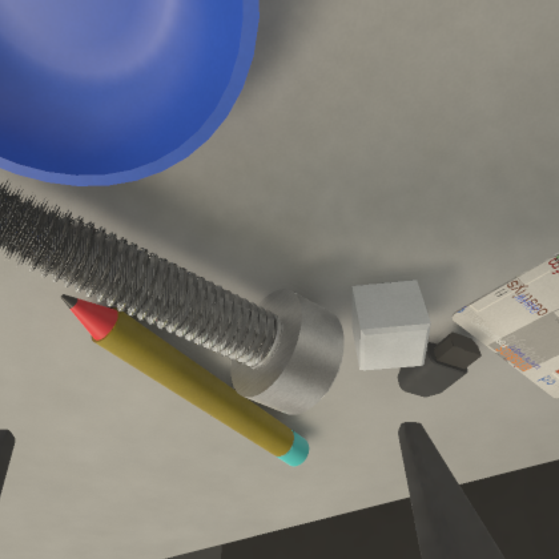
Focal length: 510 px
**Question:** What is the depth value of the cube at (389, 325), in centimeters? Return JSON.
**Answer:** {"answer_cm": 16.3}

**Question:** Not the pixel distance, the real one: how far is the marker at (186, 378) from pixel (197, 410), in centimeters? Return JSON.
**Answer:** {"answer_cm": 4.5}

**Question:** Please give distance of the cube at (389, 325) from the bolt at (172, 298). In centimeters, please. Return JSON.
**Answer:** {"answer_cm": 6.9}

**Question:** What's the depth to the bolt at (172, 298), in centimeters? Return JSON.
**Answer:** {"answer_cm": 14.4}

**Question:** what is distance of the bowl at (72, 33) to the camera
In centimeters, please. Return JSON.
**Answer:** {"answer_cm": 11.3}

